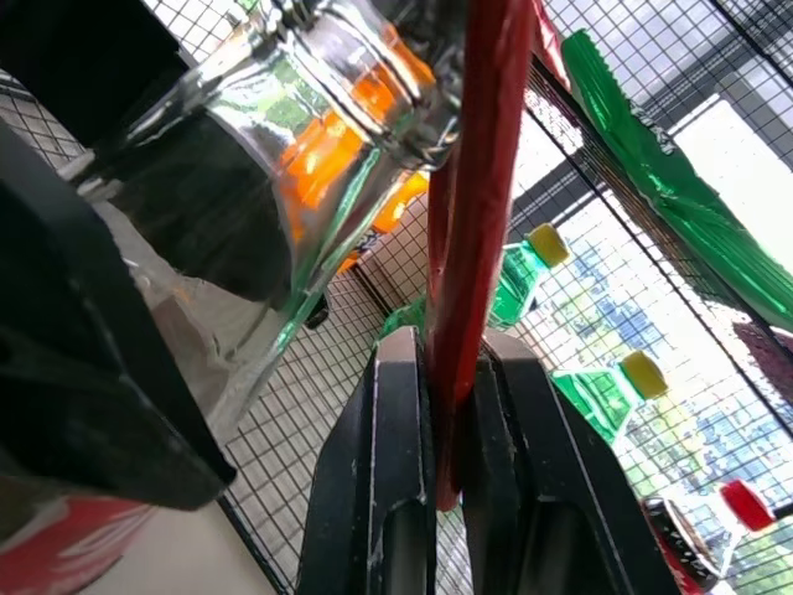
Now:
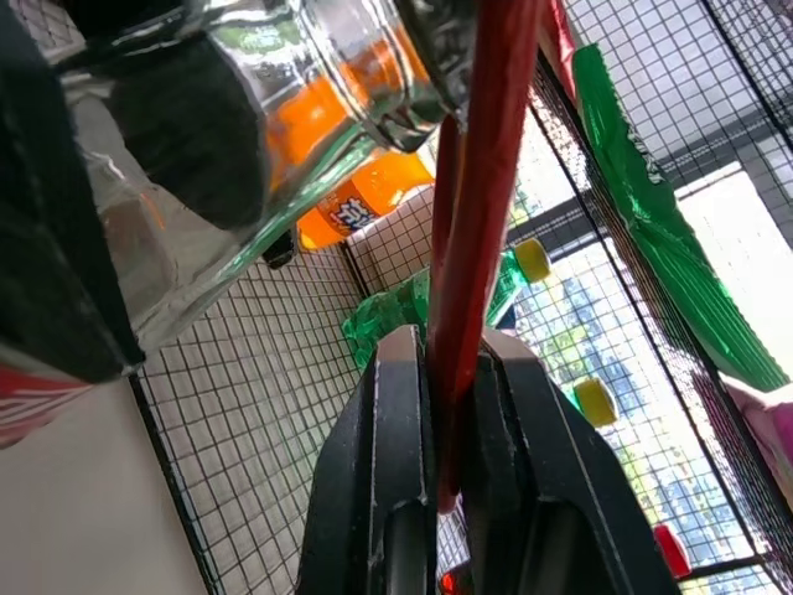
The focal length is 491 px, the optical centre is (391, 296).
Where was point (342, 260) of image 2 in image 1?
[356, 282]
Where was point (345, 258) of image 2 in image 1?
[358, 279]
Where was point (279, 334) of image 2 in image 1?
[317, 375]
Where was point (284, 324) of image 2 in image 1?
[319, 363]
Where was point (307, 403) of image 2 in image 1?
hidden
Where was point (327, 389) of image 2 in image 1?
hidden
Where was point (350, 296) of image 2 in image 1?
[372, 316]
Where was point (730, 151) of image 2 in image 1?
[710, 80]
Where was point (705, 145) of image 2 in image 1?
[685, 81]
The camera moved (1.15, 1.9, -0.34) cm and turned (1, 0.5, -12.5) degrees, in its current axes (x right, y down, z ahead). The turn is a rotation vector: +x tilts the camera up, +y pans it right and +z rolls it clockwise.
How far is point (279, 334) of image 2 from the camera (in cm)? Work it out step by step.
Match in image 1: (317, 375)
Lens distortion: small
With the camera's turn undone = (317, 375) rotated by (-1, -0.5, 12.5) degrees = (296, 365)
Parallax in y = 365 − 334 = 31 px
Pixels from centre = 365 − 296 = 69 px
Depth = (focal length × move down − pixels from centre × move ahead) ÷ parallax = (491 × 1.9 − 69 × (-0.34)) ÷ 31 = (932.9 − (-23.46)) ÷ 31 = 956.36 ÷ 31 = 30.9 cm
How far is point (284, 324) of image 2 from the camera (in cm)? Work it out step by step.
Match in image 1: (319, 363)
Lens distortion: small
With the camera's turn undone = (319, 363) rotated by (-1, -0.5, 12.5) degrees = (301, 354)
Parallax in y = 354 − 324 = 30 px
Pixels from centre = 354 − 296 = 58 px
Depth = (focal length × move down − pixels from centre × move ahead) ÷ parallax = (491 × 1.9 − 58 × (-0.34)) ÷ 30 = (932.9 − (-19.72)) ÷ 30 = 952.62 ÷ 30 = 31.8 cm
